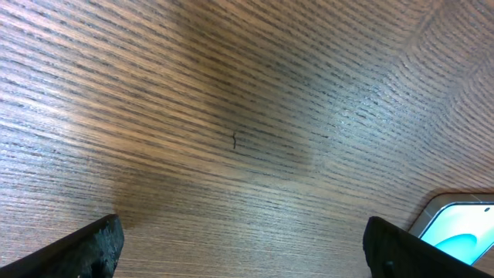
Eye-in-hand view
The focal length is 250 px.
The side offset from the fingertips to the phone works out to 121 millimetres to the right.
The gripper's remaining advance to be level with the phone is 37 millimetres.
